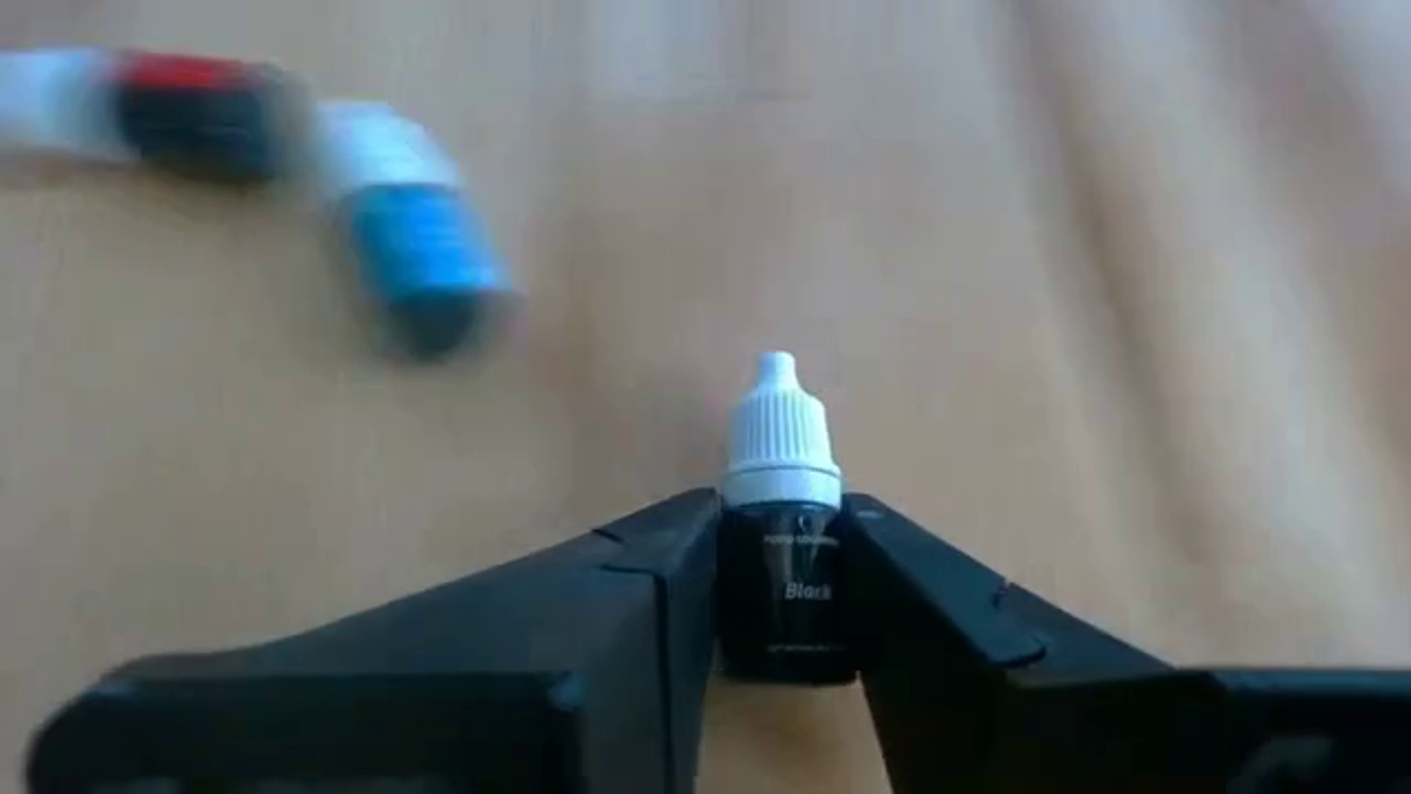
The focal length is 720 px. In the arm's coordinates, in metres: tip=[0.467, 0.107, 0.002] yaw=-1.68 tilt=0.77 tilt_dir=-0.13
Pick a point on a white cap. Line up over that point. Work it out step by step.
White cap: pixel (781, 470)
Spot straight below the gripper: (788, 523)
Offset right in the picture ~ -0.002 m
Offset up in the picture ~ 0.004 m
Picture right, in the arm's axes = (cos(yaw), sin(yaw)) = (cos(-1.68), sin(-1.68)) = (-0.109, -0.994)
Picture up, in the arm's axes = (-sin(yaw), cos(yaw)) = (0.994, -0.109)
Move = offset right * picture right + offset up * picture up = -0.002 * (-0.109, -0.994) + 0.004 * (0.994, -0.109) = (0.004, 0.002) m
Target = tip + move = (0.467, 0.107) + (0.004, 0.002) = (0.471, 0.109) m
Length of the move = sqrt(0.004**2 + 0.002**2) = 0.004 m
Lined up to begin with (within 0.02 m)? 0.004 < 0.02, so yes
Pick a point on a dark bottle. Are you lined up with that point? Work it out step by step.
Dark bottle: pixel (781, 587)
Spot straight below the gripper: (788, 523)
Offset right in the picture ~ -0.003 m
Offset up in the picture ~ -0.011 m
Picture right, in the arm's axes = (cos(yaw), sin(yaw)) = (cos(-1.68), sin(-1.68)) = (-0.109, -0.994)
Picture up, in the arm's axes = (-sin(yaw), cos(yaw)) = (0.994, -0.109)
Move = offset right * picture right + offset up * picture up = -0.003 * (-0.109, -0.994) + (-0.011) * (0.994, -0.109) = (-0.011, 0.004) m
Target = tip + move = (0.467, 0.107) + (-0.011, 0.004) = (0.456, 0.111) m
Length of the move = sqrt((-0.011)**2 + 0.004**2) = 0.012 m
Lined up (within 0.02 m)? 0.012 < 0.02, so yes
